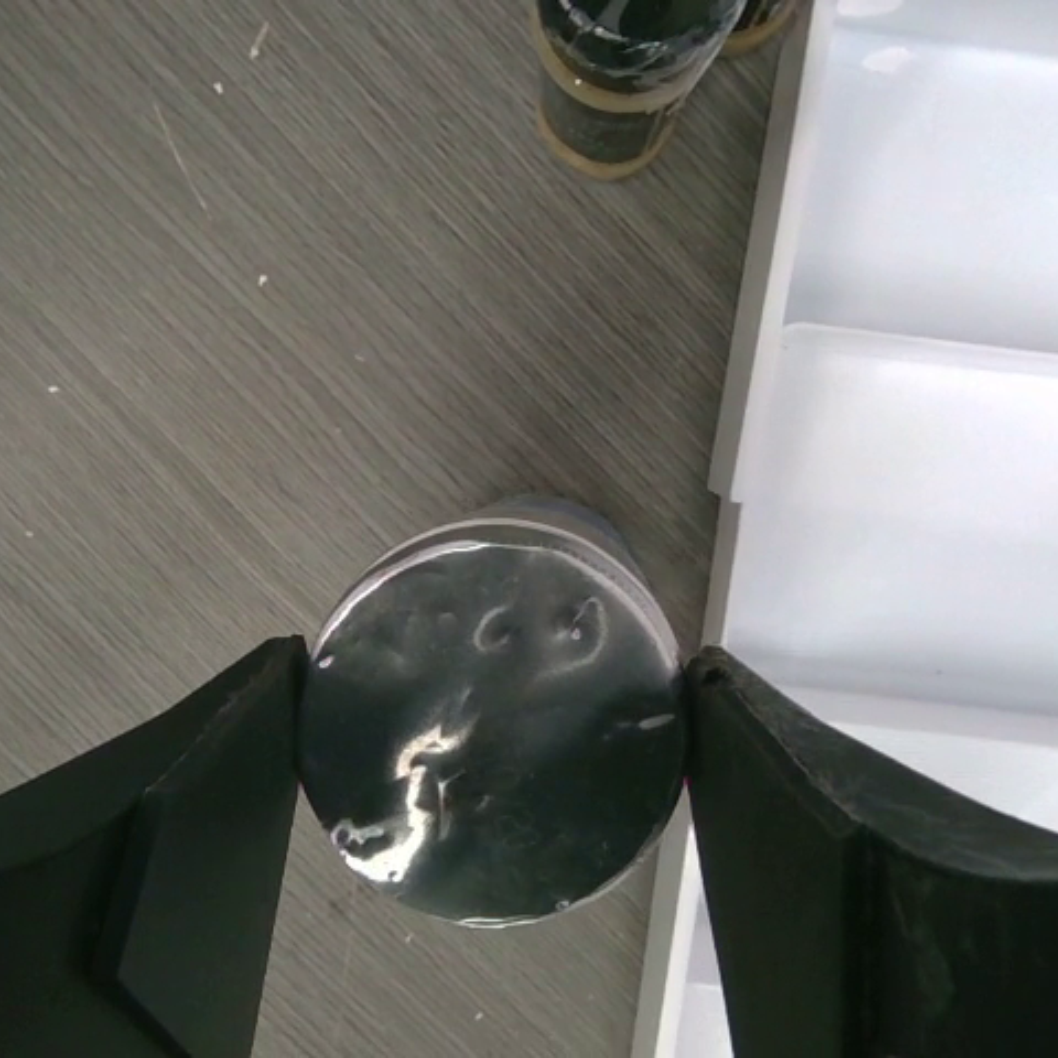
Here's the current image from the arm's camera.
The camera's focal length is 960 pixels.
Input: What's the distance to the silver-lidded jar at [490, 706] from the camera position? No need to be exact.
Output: 13 cm.
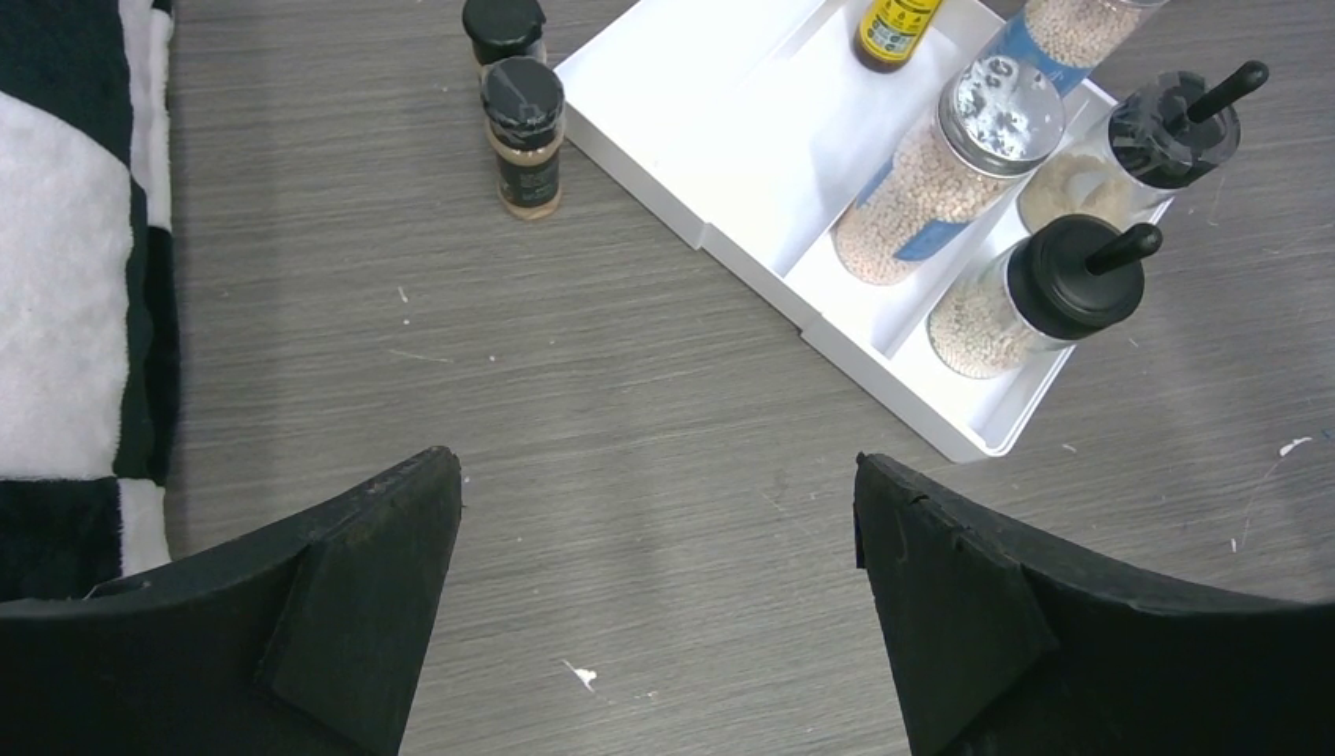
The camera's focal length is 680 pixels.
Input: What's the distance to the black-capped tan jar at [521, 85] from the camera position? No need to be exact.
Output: 33 cm.
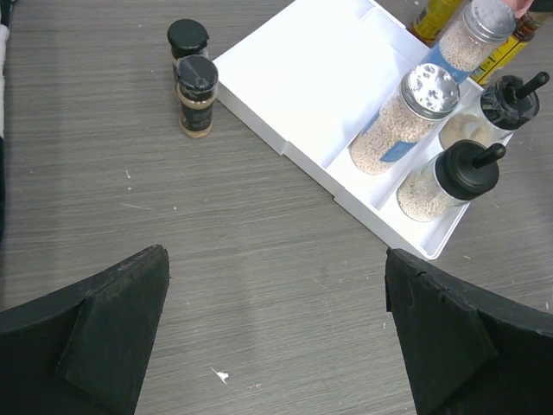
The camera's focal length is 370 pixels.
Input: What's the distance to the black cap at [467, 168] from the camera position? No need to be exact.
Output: 38 cm.
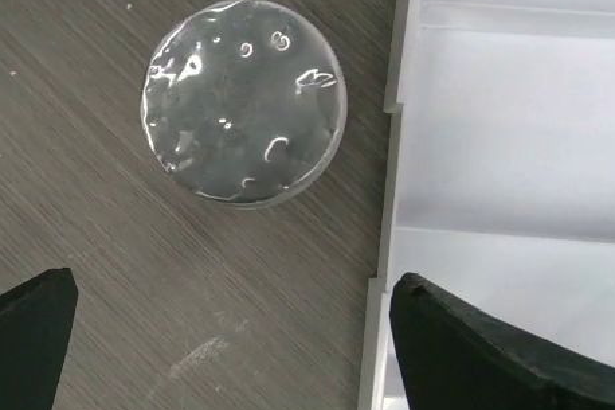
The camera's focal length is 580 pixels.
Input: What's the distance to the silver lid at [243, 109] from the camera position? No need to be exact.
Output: 16 cm.
